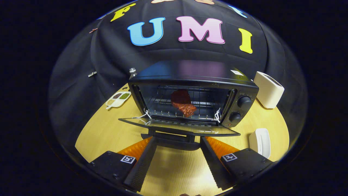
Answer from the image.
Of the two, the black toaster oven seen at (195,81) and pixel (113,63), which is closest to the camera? the black toaster oven seen at (195,81)
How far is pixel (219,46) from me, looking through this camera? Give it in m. 0.486 m
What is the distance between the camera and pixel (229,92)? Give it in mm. 171 mm
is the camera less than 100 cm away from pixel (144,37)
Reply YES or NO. YES
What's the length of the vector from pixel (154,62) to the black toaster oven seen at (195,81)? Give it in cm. 59.1 cm
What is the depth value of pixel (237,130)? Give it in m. 0.239 m
